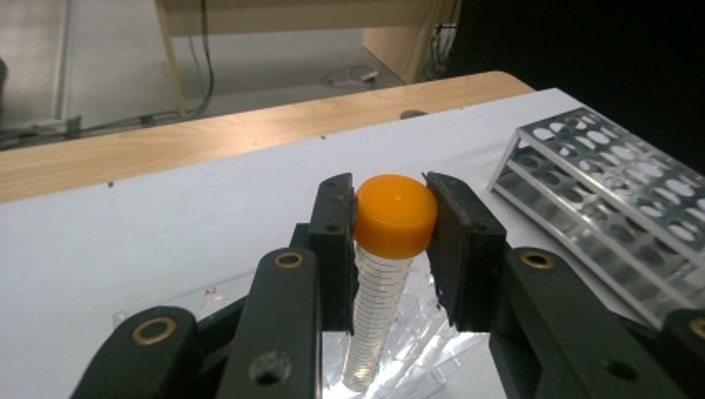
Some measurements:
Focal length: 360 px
camera to point x=436, y=68 distance pls
In cm, please. Just the number.

182.8

the camera and point x=532, y=19 less than 48 cm apart? True or false?

false

What's the 3D distance point x=87, y=316 to point x=180, y=268, in cm? Just the number.

5.9

